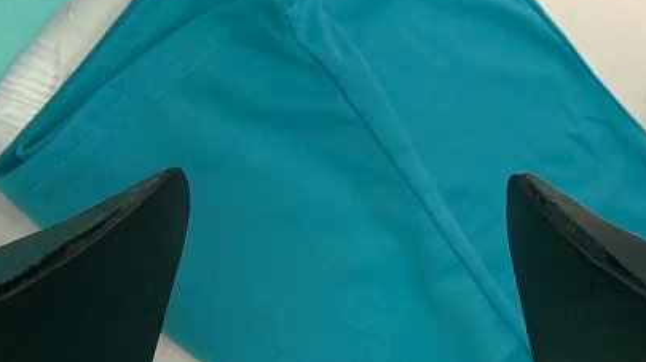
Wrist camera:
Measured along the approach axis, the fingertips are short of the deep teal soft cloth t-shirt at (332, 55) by 13.5 centimeters.
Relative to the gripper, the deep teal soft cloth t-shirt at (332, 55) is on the left.
